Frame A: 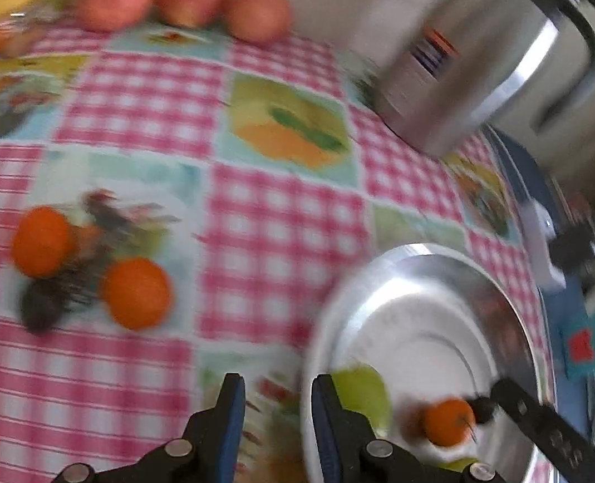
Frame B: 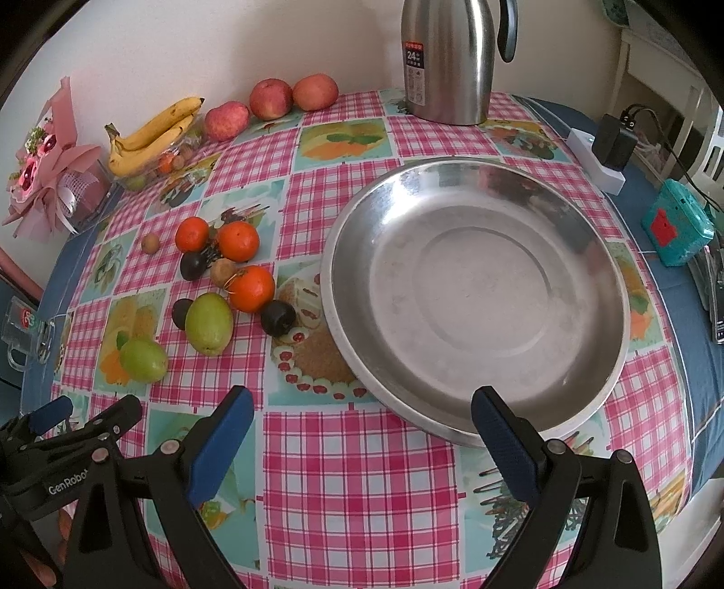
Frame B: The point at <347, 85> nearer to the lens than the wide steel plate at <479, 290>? no
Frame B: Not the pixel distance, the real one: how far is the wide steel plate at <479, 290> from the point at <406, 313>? Straight-line distance, the wide steel plate at <479, 290> to the point at <406, 313>: 6 centimetres.
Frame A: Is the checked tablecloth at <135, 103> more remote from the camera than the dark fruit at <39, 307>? yes
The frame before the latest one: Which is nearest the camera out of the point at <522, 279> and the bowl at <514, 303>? Between the point at <522, 279> and the bowl at <514, 303>, the one more in the foreground is the bowl at <514, 303>.
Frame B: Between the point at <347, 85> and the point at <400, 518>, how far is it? The point at <347, 85> lies at a distance from the point at <400, 518> of about 57 centimetres.
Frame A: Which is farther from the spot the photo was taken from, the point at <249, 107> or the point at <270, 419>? Depth comparison of the point at <249, 107> and the point at <270, 419>: the farther is the point at <249, 107>.
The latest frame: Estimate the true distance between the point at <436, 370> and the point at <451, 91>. Between the point at <436, 370> and the point at <451, 91>, the distance is 33 centimetres.
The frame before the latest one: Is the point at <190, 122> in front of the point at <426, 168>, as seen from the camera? yes
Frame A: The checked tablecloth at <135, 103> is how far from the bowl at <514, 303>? Measured point to point, the bowl at <514, 303> and the checked tablecloth at <135, 103> are 35 centimetres apart.
